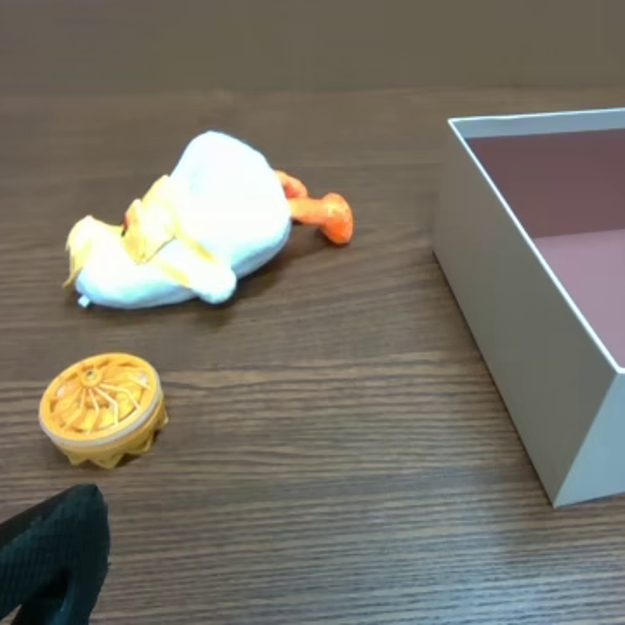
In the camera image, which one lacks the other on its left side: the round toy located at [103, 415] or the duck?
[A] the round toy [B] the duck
[A]
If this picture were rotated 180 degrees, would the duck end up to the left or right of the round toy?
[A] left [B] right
[A]
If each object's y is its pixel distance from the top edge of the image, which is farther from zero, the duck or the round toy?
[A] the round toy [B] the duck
[A]
